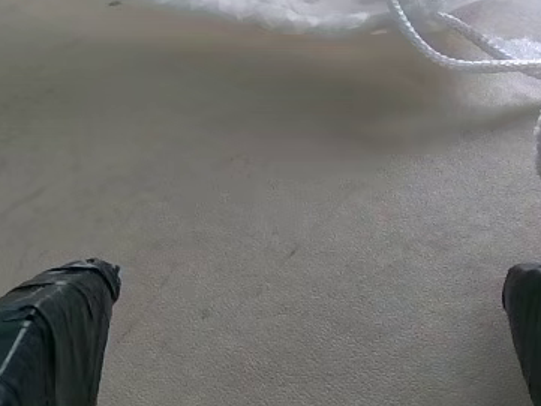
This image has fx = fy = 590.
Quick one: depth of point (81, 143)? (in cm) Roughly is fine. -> Point (81, 143) sits about 15cm away.
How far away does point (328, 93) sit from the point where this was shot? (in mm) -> I'd estimate 159mm.
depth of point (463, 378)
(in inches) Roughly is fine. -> Depth: 4in.
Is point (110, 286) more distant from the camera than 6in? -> No
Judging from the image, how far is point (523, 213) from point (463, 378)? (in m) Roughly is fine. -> They're about 0.04m apart.
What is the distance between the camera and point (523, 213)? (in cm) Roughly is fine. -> Roughly 13cm from the viewpoint.
